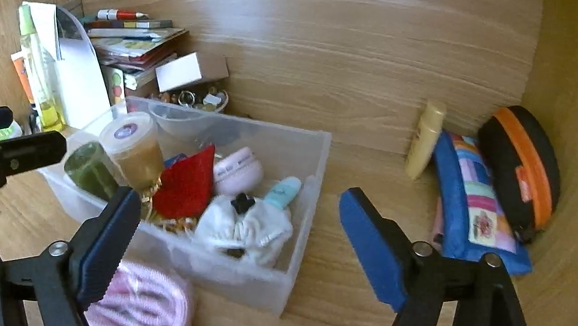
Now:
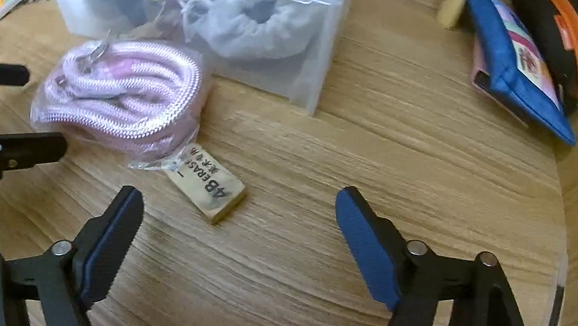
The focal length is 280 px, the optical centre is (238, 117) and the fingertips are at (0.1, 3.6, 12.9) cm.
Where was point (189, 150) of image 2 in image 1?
out of view
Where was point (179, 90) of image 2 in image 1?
[173, 315]
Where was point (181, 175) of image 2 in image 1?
out of view
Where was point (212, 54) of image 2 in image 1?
[196, 275]
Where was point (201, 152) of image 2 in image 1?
out of view
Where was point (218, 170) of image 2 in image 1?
out of view
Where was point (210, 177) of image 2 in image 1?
out of view
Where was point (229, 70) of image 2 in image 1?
[211, 286]
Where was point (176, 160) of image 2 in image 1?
out of view
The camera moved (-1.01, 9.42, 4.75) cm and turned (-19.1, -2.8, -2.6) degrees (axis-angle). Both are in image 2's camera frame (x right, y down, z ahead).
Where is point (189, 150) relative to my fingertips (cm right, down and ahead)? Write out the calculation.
Match in image 1: out of view, so can't triangulate
Depth: about 14.0 cm
Right of the camera = (x - centre x) * depth / focal length = (189 - 238) * 14.0 / 280 = -2.5 cm
Down from the camera = (y - centre y) * depth / focal length = (150 - 117) * 14.0 / 280 = 1.6 cm
Offset = (right, down, depth) - fingertips = (-2.5, 1.6, 14.0) - (0.1, 3.6, 12.9) = (-2.6, -2.0, 1.1) cm
If I closed now, would that point be between the fingertips? no
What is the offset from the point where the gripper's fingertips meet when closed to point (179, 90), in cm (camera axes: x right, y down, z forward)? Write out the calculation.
Match in image 1: (173, 315)
Lens distortion: too large to triangulate
Depth: about 15.2 cm
Right of the camera = (x - centre x) * depth / focal length = (179 - 238) * 15.2 / 280 = -3.2 cm
Down from the camera = (y - centre y) * depth / focal length = (90 - 117) * 15.2 / 280 = -1.5 cm
Offset = (right, down, depth) - fingertips = (-3.2, -1.5, 15.2) - (0.1, 3.6, 12.9) = (-3.3, -5.1, 2.3) cm
If I closed now, would that point be between the fingertips? no
